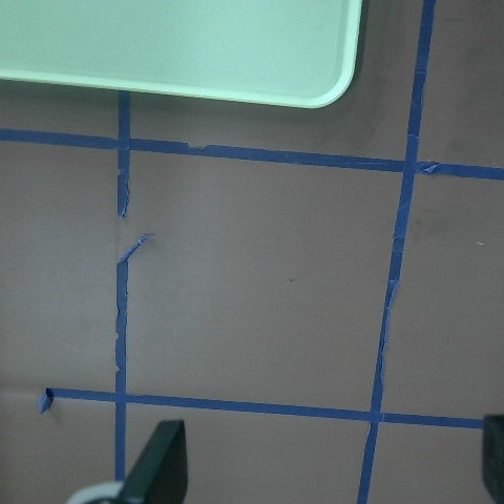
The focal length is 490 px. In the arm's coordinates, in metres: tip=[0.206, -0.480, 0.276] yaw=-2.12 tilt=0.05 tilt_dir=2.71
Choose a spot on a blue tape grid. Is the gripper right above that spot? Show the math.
Blue tape grid: pixel (123, 144)
Going straight down, the gripper lands at: (308, 269)
Gap right in the picture: about -0.154 m
Gap up in the picture: about 0.114 m
Picture right, in the arm's axes = (cos(yaw), sin(yaw)) = (cos(-2.12), sin(-2.12)) = (-0.522, -0.853)
Picture up, in the arm's axes = (-sin(yaw), cos(yaw)) = (0.853, -0.522)
Move = gap right * picture right + gap up * picture up = -0.154 * (-0.522, -0.853) + 0.114 * (0.853, -0.522) = (0.178, 0.072) m
Goal = tip + move = (0.206, -0.480) + (0.178, 0.072) = (0.384, -0.408) m
Length of the move = sqrt(0.178^2 + 0.072^2) = 0.192 m
Lined up (within 0.02 m)? 0.192 >= 0.02, so no
